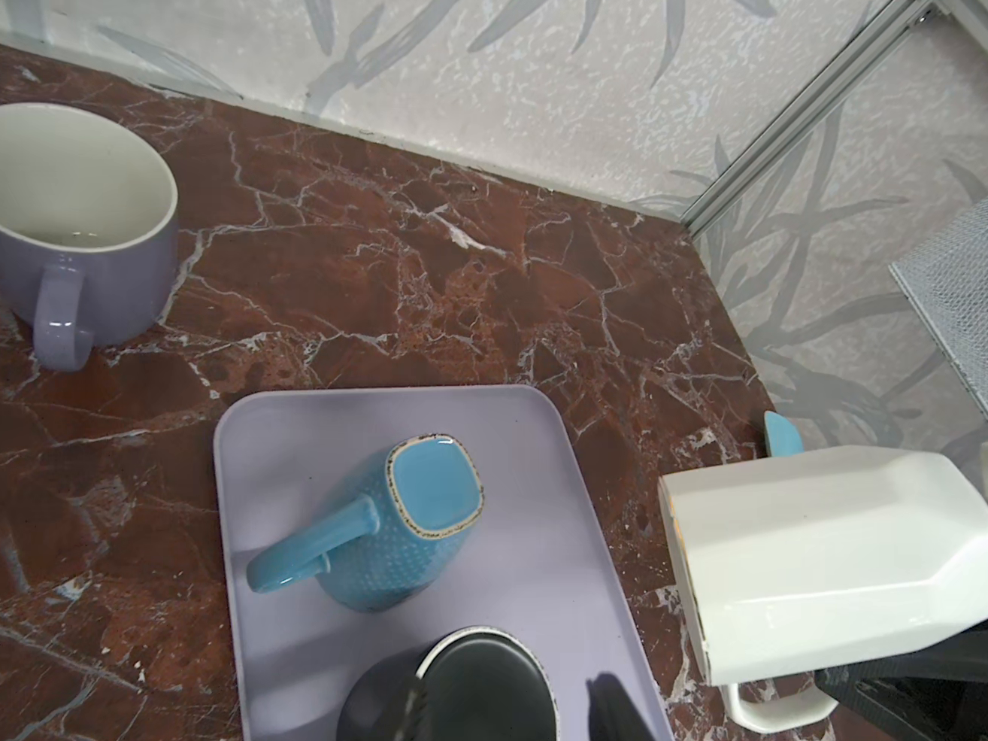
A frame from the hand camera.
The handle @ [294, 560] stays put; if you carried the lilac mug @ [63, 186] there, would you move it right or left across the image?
Right
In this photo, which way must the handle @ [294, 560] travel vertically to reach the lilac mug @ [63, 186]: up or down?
Up
